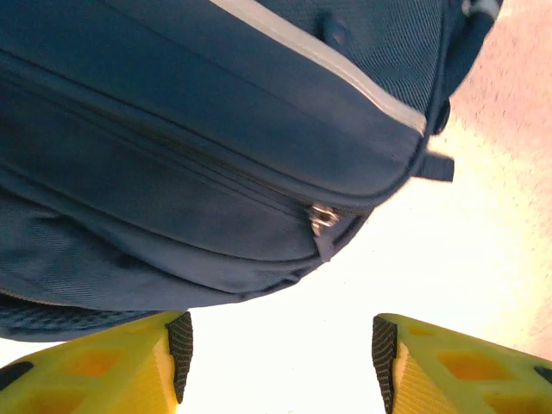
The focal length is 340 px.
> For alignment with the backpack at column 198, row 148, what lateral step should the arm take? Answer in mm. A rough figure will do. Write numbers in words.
left by thirty millimetres
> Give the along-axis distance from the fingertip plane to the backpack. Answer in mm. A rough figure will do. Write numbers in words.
fifty-one millimetres
